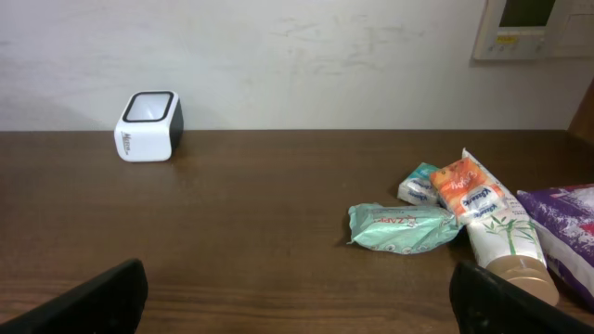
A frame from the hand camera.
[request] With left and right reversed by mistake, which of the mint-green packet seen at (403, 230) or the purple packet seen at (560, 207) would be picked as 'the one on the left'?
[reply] the purple packet
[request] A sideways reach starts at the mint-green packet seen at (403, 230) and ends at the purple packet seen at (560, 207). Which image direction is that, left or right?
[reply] right
